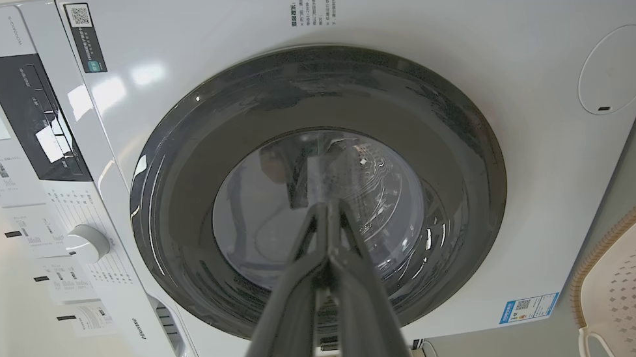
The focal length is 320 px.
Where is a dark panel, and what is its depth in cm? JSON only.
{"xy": [32, 118], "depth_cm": 36.2}
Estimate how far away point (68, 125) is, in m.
0.37
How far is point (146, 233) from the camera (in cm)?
39.8
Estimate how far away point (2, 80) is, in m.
0.34
